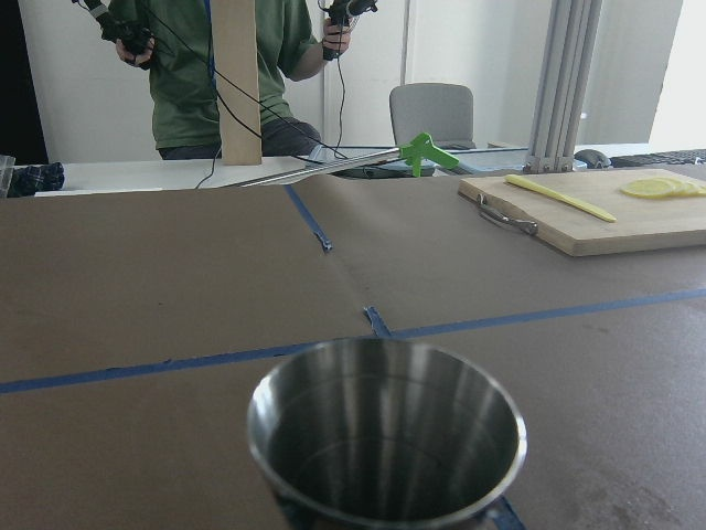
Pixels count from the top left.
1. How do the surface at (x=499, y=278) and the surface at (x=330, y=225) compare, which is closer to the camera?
The surface at (x=499, y=278)
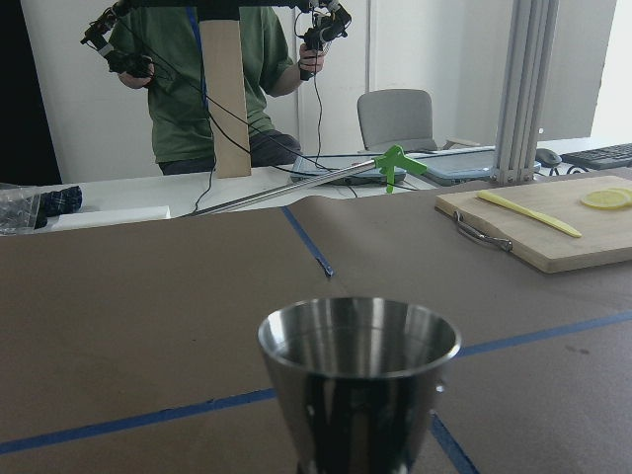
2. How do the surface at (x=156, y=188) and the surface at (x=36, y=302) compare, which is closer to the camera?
The surface at (x=36, y=302)
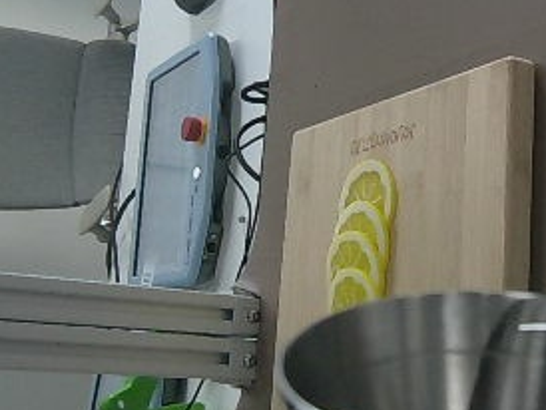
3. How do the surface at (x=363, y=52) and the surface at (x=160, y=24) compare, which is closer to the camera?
The surface at (x=363, y=52)
